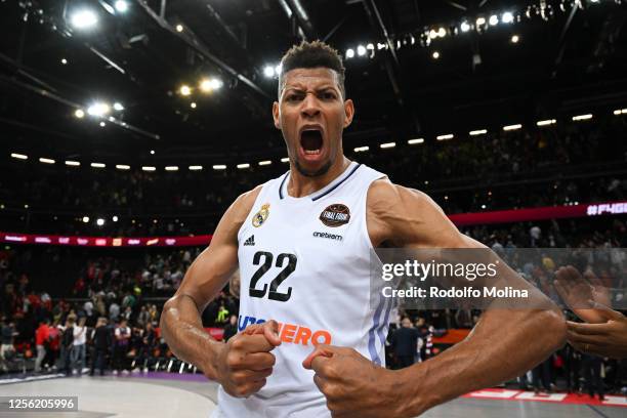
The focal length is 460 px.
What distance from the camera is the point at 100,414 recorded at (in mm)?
7227

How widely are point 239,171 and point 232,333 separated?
19584mm

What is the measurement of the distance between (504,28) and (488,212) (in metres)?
7.63

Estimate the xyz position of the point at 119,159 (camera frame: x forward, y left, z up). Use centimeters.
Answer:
(2822, 1189, 304)

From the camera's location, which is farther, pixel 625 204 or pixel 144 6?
pixel 625 204

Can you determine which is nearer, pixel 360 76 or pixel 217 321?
pixel 217 321

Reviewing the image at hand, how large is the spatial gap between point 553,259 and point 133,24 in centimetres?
1289

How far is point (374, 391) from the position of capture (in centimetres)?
123

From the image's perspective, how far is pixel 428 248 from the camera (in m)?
1.75

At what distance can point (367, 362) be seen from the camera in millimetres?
1275

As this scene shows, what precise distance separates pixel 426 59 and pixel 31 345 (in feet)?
60.4

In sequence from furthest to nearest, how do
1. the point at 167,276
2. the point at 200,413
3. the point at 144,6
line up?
the point at 167,276 > the point at 144,6 > the point at 200,413

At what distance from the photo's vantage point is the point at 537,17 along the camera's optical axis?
1284 cm

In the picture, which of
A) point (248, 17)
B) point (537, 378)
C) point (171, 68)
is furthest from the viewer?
point (171, 68)

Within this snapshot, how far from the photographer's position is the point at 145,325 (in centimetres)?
1609

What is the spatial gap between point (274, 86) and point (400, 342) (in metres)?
11.1

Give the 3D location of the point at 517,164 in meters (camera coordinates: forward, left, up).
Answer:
(21.09, -9.36, 2.04)

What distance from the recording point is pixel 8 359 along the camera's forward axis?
13.6 m

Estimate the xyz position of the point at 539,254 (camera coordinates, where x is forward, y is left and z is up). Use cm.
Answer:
(252, -124, -25)

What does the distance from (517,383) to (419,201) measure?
10448 mm

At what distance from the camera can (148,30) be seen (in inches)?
531

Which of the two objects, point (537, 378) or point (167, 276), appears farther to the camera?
point (167, 276)

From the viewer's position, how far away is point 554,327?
4.55 ft
